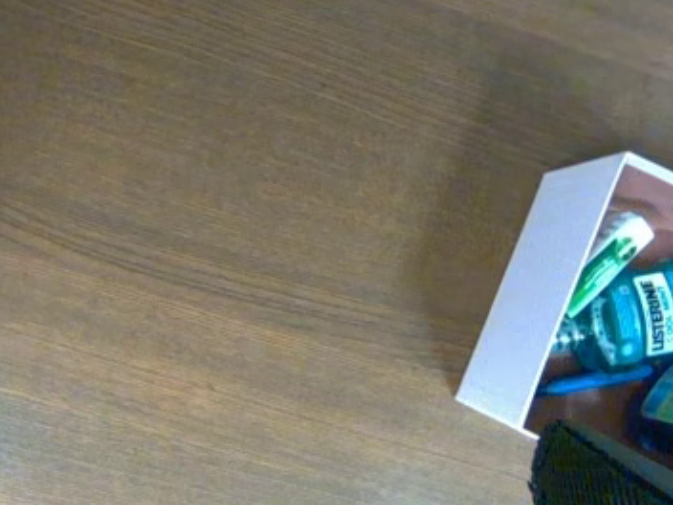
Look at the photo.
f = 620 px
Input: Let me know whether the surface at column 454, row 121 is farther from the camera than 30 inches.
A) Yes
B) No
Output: B)
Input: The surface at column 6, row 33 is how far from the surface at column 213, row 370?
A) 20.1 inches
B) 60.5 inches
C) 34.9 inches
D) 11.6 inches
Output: D)
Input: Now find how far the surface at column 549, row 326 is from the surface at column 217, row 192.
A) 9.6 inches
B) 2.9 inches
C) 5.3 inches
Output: A)
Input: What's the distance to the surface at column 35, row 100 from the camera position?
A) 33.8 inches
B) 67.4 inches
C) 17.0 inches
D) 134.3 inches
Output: C)
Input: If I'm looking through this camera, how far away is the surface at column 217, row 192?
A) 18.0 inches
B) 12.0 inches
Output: A)
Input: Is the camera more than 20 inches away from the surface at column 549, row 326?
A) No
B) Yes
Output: A)
